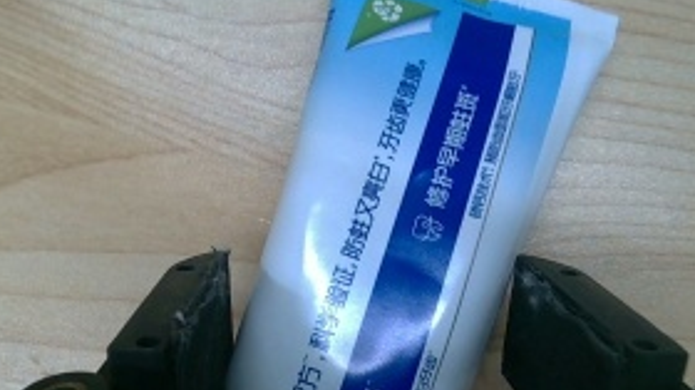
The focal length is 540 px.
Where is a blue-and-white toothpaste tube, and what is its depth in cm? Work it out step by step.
Location: (457, 70)
Edge pixels: (264, 255), (492, 322)
Size in the image = √((492 − 264)² + (322 − 255)²) = 238 px
True size ≈ 4.1 cm
Distance = focal length × true size ÷ size in the image = 540 × 4.1 ÷ 238 = 9.3 cm
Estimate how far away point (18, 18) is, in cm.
12.0
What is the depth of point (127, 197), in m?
0.12
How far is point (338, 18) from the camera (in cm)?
10.5
